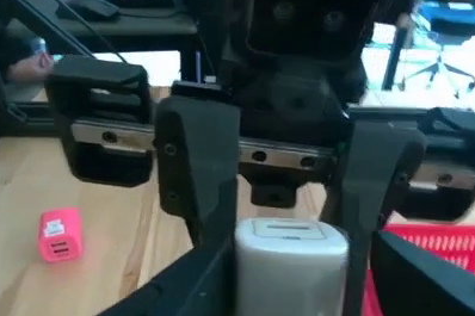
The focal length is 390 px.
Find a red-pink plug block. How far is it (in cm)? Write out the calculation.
Position in the image: (61, 237)
Edge pixels: (58, 209), (61, 261)
Size in the image = √((61 - 58)² + (261 - 209)²) = 52 px
Real size ≈ 5.0 cm
Distance from the camera = focal length × real size / size in the image = 390 × 5.0 / 52 = 37.5 cm
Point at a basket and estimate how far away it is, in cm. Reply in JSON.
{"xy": [472, 245], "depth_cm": 37.7}
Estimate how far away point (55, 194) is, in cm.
44.8
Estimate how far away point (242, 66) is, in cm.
15.5
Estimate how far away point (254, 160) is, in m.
0.164
